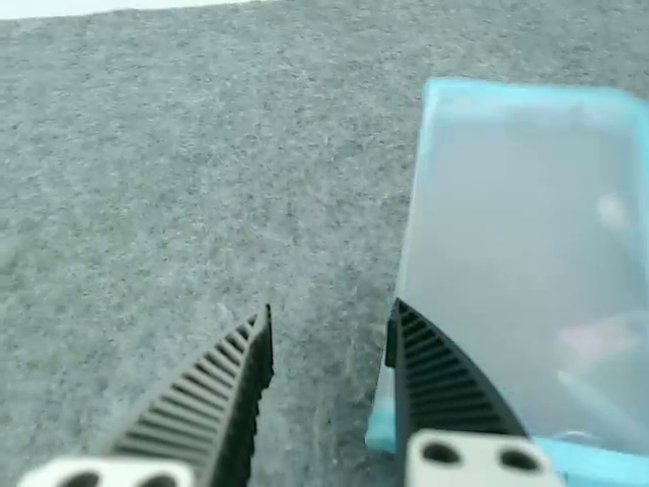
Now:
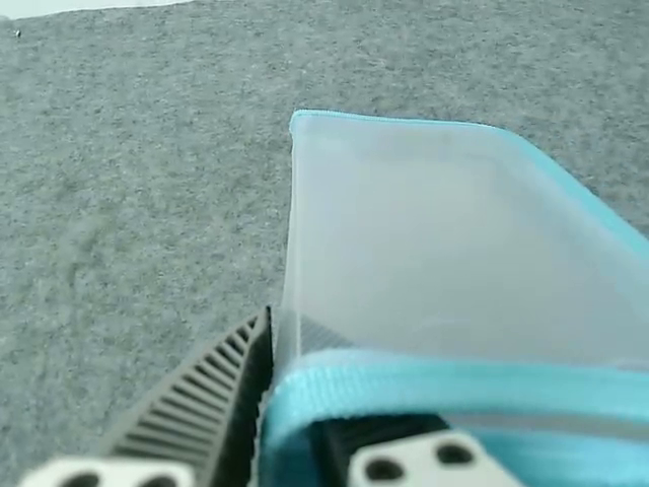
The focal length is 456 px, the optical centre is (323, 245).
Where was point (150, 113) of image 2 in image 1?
[72, 127]
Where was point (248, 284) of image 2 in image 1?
[175, 299]
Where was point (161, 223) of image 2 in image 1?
[85, 241]
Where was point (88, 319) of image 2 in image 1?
[11, 343]
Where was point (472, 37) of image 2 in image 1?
[389, 48]
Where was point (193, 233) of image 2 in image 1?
[118, 250]
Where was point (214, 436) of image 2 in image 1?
on the gripper
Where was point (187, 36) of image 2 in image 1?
[108, 47]
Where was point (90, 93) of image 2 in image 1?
[8, 109]
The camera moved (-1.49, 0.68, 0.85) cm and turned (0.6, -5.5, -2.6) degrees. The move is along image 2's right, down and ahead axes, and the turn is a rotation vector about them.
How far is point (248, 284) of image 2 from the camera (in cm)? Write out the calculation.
Match in image 1: (175, 299)
Lens distortion: small
Without the rotation = (175, 299) rotated by (-0.6, 5.5, 2.6) degrees = (220, 297)
Disparity in x = 220 - 248 = -28 px
Pixels from centre = 220 - 323 = -103 px
Depth = (focal length · move right - pixels from centre · move ahead) / disparity = (456 · (-1.49) - (-103) · 0.85) / (-28) = (-679.44 - (-87.55)) / (-28) = -591.89 / (-28) = 21.1 cm
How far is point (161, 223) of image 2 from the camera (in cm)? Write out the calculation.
Match in image 1: (85, 241)
Lens distortion: small
Without the rotation = (85, 241) rotated by (-0.6, 5.5, 2.6) degrees = (139, 236)
Disparity in x = 139 - 161 = -22 px
Pixels from centre = 139 - 323 = -184 px
Depth = (focal length · move right - pixels from centre · move ahead) / disparity = (456 · (-1.49) - (-184) · 0.85) / (-22) = (-679.44 - (-156.4)) / (-22) = -523.04 / (-22) = 23.8 cm
